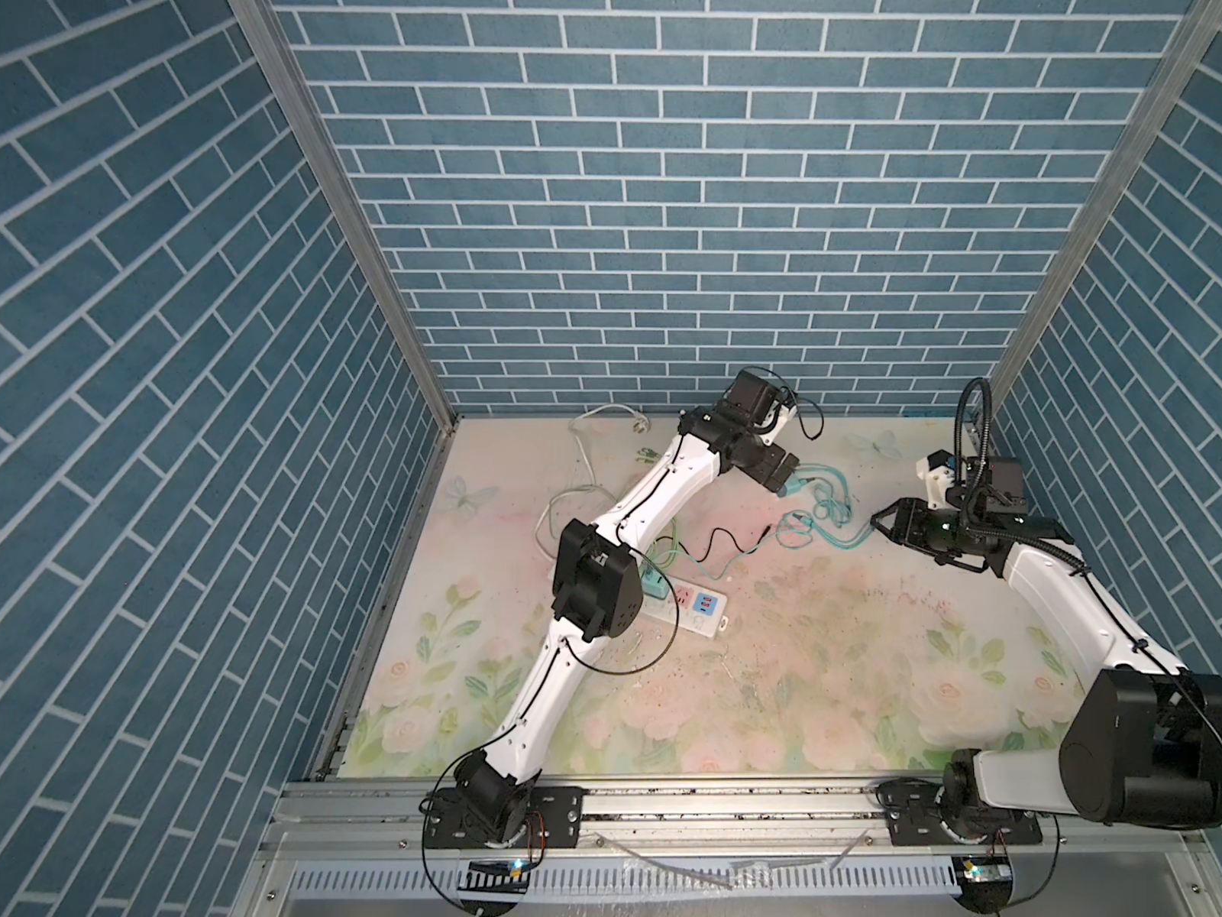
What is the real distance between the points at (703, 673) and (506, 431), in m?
0.682
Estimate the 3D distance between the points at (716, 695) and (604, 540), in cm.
38.2
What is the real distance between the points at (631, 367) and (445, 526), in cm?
48.2
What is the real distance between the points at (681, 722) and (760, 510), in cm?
41.2
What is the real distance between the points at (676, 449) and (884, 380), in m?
0.683
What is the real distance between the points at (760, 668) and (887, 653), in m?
0.209
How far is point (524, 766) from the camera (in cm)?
64.9
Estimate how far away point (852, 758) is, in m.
0.809
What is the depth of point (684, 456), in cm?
69.2
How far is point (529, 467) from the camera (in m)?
1.154
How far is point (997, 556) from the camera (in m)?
0.626
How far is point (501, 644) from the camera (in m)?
0.927
